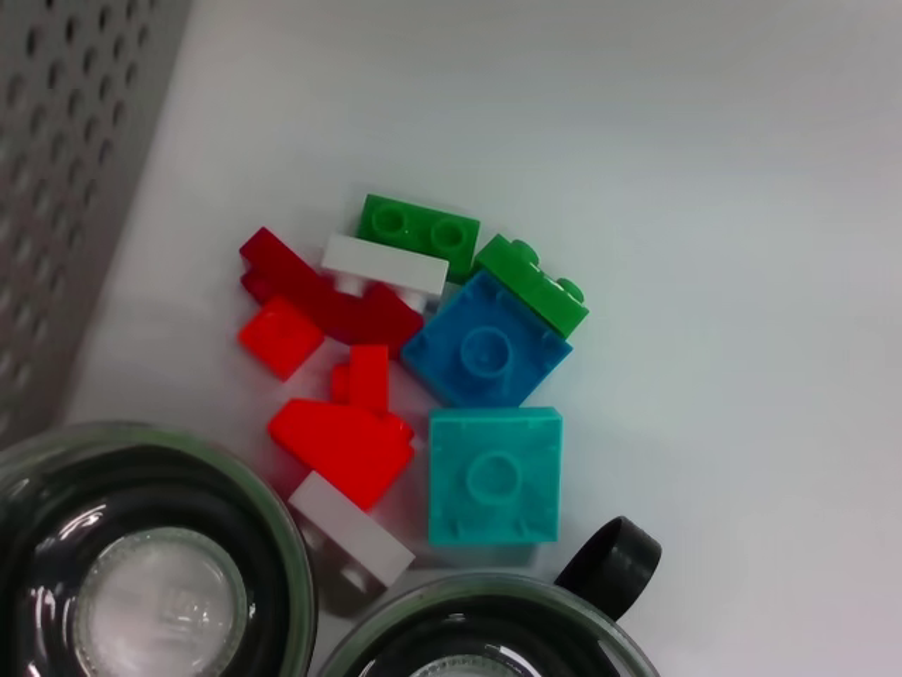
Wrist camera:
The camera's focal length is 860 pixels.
The blue block located at [484, 353] is approximately 0.03 meters in width.
From one end to the other, the white block located at [348, 528] is roughly 0.03 meters.
The estimated distance from the white block located at [348, 528] to the blue block located at [484, 353] is 0.06 meters.
